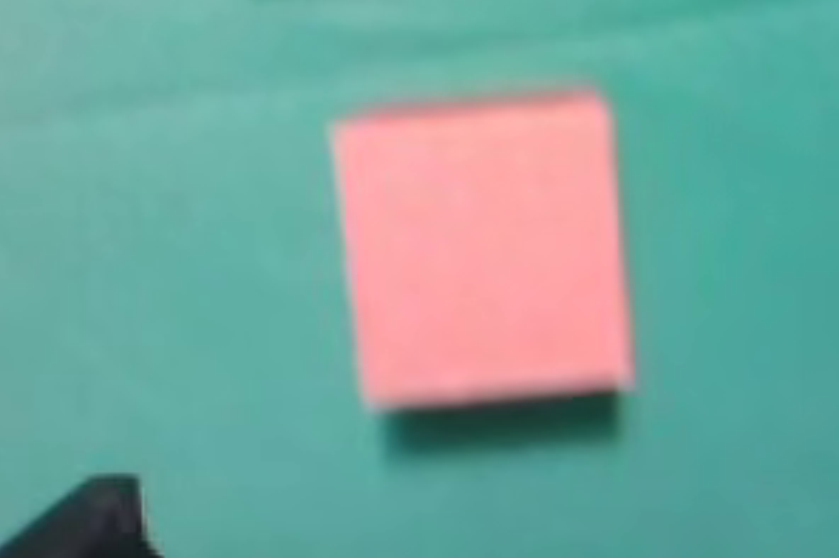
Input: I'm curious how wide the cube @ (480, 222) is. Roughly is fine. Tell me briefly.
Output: A gripper closing on the cube @ (480, 222) needs an opening of about 3 cm.
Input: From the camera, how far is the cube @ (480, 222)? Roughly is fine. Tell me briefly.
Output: In this image, the depth of the cube @ (480, 222) is roughly 15 cm.
